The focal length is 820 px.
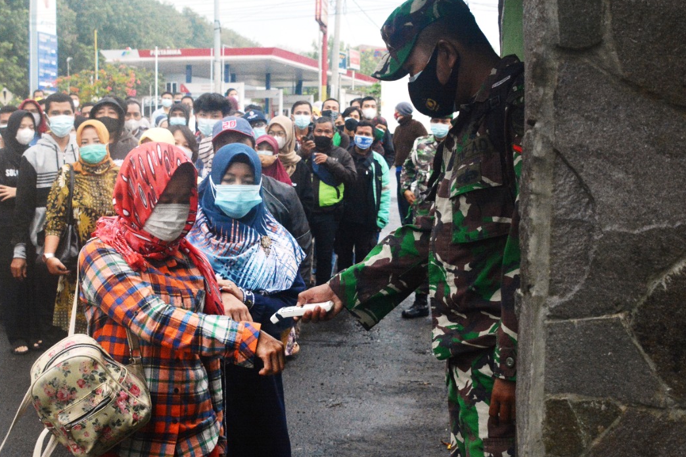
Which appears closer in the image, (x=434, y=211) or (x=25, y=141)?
(x=434, y=211)

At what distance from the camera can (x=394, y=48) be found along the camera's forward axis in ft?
8.89

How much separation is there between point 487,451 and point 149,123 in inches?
565

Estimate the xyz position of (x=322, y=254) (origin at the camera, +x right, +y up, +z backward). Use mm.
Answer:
(-205, -269, -8416)

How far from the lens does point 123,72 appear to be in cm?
4182

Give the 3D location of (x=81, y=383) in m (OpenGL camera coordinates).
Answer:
(-0.75, -0.44, -2.33)

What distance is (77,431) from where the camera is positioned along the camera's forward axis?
233 cm

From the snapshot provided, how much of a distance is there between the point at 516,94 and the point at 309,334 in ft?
18.8

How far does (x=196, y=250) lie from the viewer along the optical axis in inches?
116

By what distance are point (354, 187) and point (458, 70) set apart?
6.02 meters

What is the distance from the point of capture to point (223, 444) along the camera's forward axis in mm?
2932

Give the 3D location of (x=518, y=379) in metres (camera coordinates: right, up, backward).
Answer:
(0.42, -0.36, -1.98)

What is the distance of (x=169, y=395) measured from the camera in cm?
267

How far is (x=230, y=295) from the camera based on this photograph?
10.5 ft

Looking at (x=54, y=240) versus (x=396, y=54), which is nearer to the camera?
(x=396, y=54)

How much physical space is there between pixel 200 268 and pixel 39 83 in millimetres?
29693

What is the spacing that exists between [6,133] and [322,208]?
304 cm

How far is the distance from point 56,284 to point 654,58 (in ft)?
19.7

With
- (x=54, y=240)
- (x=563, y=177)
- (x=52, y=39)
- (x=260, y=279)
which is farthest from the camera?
(x=52, y=39)

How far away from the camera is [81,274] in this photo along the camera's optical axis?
2671 mm

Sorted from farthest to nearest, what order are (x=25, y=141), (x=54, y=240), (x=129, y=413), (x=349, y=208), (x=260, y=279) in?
(x=349, y=208)
(x=25, y=141)
(x=54, y=240)
(x=260, y=279)
(x=129, y=413)

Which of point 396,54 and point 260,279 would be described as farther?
point 260,279

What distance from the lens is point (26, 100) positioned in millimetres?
8529
